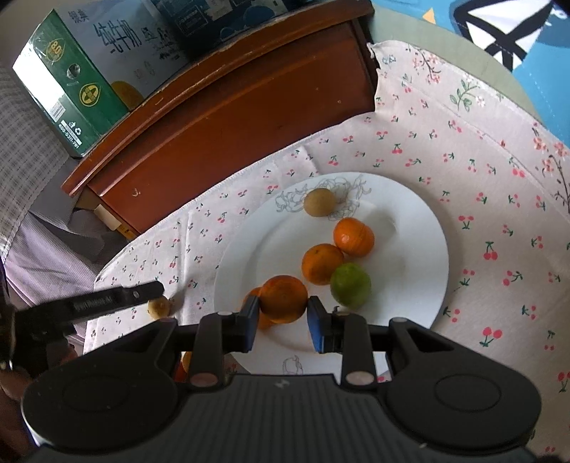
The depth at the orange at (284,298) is 5.4 inches.
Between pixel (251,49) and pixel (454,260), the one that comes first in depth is pixel (454,260).
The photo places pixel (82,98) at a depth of 8.7 inches.
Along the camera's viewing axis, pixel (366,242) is 7.6 inches out.
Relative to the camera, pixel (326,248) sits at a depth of 7.9 inches.
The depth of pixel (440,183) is 8.5 inches.
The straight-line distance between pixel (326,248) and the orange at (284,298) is 2.9 inches.
